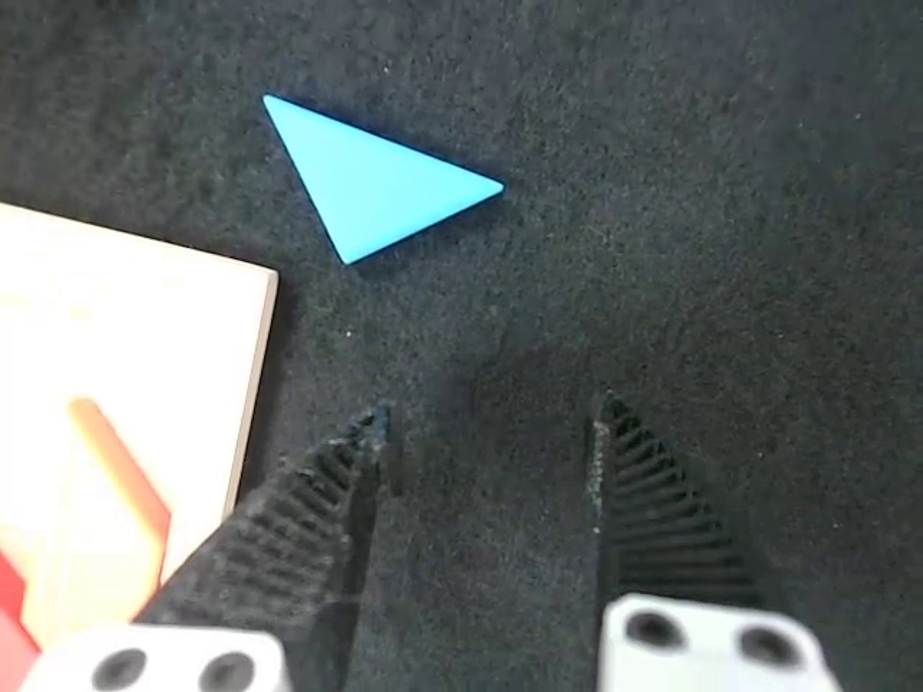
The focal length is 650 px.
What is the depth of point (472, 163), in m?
0.133
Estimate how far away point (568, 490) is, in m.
0.144
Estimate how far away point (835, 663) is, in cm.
15.3
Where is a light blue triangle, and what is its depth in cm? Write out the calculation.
Pixel: (378, 179)
Edge pixels: (340, 257), (385, 138)
Size in the image = √((385 - 340)² + (257 - 138)²) = 127 px
Real size ≈ 2.4 cm
Depth = focal length × real size / size in the image = 650 × 2.4 / 127 = 12.3 cm
